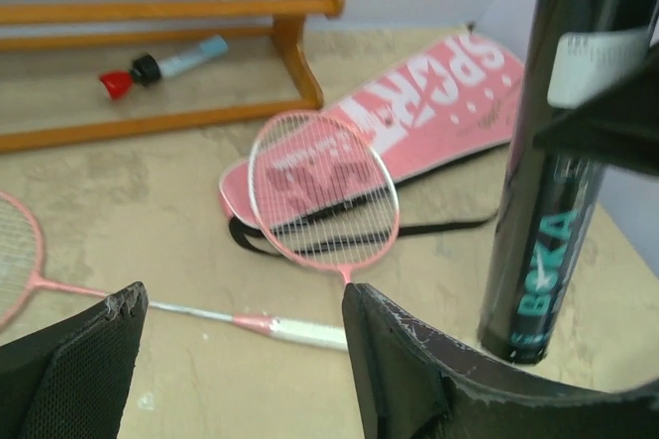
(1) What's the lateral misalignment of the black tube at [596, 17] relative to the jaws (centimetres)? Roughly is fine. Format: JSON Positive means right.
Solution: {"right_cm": 19}
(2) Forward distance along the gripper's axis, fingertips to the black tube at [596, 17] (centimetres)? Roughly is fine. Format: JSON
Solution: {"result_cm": 17}
